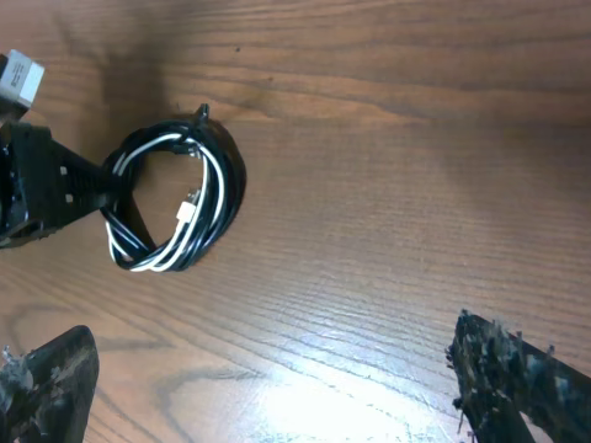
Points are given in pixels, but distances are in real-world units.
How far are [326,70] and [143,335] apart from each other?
24.8cm

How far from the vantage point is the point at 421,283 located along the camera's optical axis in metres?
0.241

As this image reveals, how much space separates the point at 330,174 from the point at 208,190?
8.9cm

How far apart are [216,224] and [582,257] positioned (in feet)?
0.717

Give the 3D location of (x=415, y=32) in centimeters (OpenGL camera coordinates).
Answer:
(7.5, 11.9, -25.6)

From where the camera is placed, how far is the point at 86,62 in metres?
0.377

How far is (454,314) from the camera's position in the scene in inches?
9.18

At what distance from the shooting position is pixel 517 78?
0.233 meters

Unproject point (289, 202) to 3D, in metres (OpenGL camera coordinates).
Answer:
(-0.004, 0.013, -0.279)

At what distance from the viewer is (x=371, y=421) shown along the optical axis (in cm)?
24.4

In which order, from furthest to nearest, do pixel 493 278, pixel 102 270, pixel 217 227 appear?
1. pixel 102 270
2. pixel 217 227
3. pixel 493 278

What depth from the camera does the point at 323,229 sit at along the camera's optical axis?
26.8 centimetres

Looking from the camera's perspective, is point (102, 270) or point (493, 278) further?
point (102, 270)

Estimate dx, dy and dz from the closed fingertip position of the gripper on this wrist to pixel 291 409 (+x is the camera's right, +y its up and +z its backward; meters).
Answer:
(0.005, -0.089, -0.169)

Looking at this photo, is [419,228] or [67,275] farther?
[67,275]

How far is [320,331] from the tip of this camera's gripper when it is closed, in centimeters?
17.2

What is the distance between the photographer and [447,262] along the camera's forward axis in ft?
0.777

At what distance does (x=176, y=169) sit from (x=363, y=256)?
0.547 feet

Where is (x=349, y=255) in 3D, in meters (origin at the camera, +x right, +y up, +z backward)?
(0.034, -0.022, -0.259)

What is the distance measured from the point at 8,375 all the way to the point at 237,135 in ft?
0.824

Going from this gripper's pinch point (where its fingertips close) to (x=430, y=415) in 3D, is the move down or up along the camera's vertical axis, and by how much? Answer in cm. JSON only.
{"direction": "down", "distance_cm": 7.6}

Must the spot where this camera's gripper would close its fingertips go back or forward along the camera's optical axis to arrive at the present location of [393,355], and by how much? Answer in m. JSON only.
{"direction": "forward", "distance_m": 0.149}

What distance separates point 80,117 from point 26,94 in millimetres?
110

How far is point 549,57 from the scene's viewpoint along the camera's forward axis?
0.228 meters

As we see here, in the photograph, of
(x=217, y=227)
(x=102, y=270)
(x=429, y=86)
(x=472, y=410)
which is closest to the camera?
(x=472, y=410)

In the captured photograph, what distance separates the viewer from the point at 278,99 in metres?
0.290
